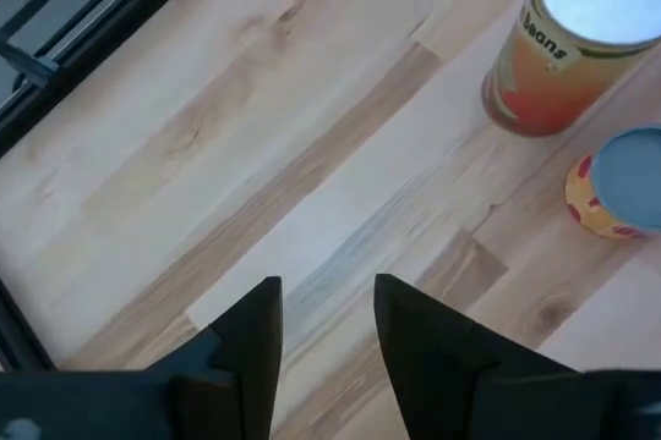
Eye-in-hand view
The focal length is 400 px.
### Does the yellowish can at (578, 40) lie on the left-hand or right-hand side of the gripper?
Right.

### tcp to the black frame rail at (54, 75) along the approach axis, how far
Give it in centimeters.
26.4 cm.

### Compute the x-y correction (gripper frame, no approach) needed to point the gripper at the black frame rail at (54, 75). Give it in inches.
Left 8.4 in and up 2.4 in.

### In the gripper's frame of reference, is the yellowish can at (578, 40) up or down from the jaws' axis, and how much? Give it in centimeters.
Up 7.4 cm.

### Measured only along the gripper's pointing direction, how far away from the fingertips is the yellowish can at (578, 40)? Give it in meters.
0.111 m.

